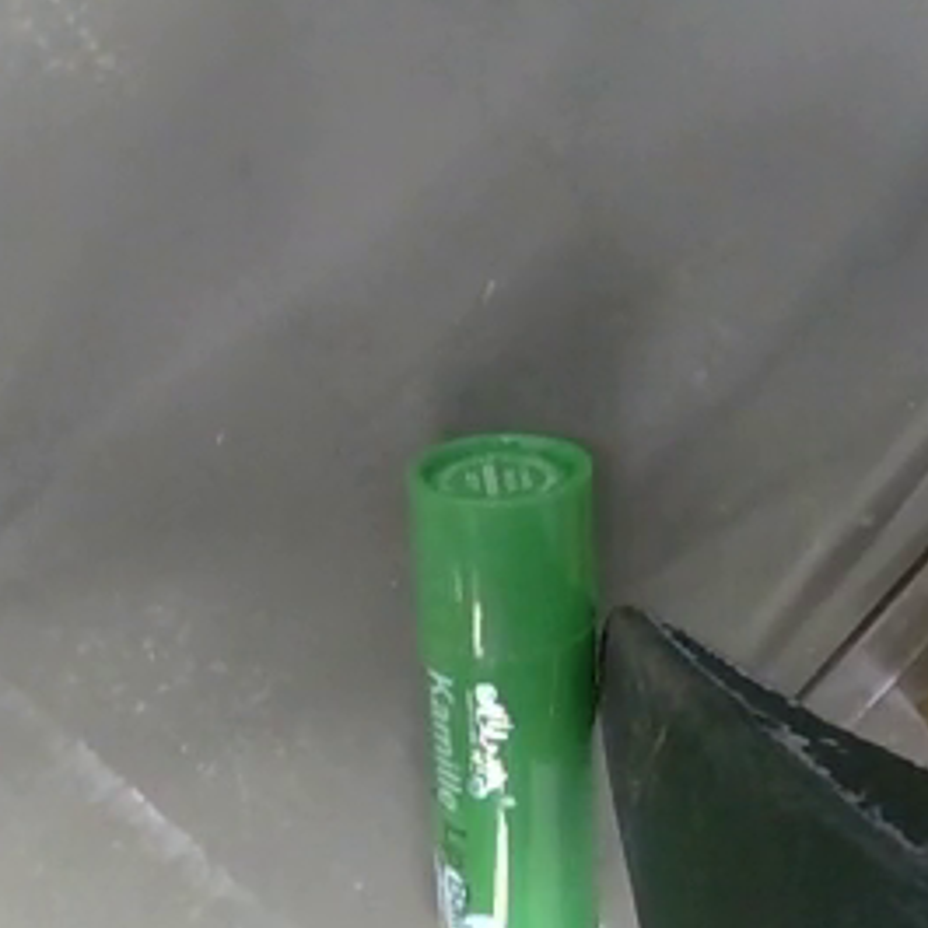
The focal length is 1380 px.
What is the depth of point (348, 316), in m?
0.146
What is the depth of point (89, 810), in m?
0.166
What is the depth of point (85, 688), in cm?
16.0
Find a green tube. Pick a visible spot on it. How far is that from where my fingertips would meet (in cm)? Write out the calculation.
Where the fingertips would meet: at (249, 636), depth: about 14.9 cm
Green tube: at (499, 506), depth: about 13.6 cm
Forward = object depth - fingertip depth = 13.6 - 14.9 = -1.3 cm
Right of the fingertips: about 2.5 cm
Down from the fingertips: about -1.5 cm
Distance = sqrt(forward^2 + right^2 + down^2) = sqrt((-1.3)^2 + 2.5^2 + (-1.5)^2) = 3.2 cm
